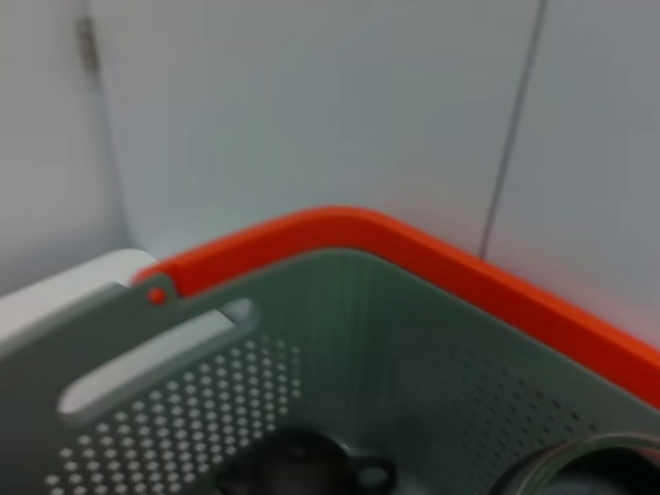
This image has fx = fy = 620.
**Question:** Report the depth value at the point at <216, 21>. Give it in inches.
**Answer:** Approximately 16.9 inches.

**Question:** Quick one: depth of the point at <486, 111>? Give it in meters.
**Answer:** Approximately 0.298 meters.

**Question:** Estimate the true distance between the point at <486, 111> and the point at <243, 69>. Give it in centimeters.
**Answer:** Approximately 19.4 centimeters.

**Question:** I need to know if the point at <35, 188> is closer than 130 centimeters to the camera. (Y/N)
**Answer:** Y.

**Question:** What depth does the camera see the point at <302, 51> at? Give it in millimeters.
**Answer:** Approximately 378 millimeters.

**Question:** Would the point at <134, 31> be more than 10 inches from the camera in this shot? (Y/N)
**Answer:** Y.

